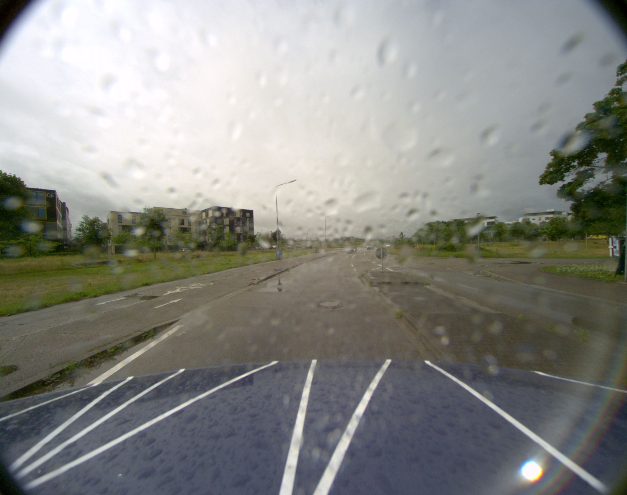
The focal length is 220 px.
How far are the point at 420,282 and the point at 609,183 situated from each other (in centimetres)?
1450

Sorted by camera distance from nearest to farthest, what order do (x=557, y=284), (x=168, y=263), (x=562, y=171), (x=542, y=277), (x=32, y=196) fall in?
1. (x=557, y=284)
2. (x=542, y=277)
3. (x=562, y=171)
4. (x=32, y=196)
5. (x=168, y=263)

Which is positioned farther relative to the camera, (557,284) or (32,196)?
(32,196)

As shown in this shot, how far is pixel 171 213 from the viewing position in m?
79.2

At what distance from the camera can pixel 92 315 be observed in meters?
5.43

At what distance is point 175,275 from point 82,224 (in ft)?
107

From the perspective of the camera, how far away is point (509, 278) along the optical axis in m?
9.61

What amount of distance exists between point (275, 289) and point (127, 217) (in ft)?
271

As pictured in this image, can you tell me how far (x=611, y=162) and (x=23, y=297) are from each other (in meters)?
25.2

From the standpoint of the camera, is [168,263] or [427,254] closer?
[168,263]

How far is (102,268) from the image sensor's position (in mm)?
19037

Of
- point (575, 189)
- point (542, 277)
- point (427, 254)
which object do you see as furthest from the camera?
point (427, 254)

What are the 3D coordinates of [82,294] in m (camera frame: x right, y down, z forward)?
(-7.78, 1.51, 7.37)

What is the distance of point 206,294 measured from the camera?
7.62 metres

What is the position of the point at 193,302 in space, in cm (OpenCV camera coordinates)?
(-359, 156, 650)

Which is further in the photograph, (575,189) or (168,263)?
(168,263)

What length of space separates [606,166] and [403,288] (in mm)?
15614

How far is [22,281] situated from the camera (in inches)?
467

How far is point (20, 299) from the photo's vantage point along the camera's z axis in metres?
7.04

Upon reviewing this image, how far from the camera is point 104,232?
1313 inches

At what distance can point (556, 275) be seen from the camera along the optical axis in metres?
9.55

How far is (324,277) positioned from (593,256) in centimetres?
3090

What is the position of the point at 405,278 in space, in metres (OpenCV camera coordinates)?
(4.15, 1.29, 10.11)
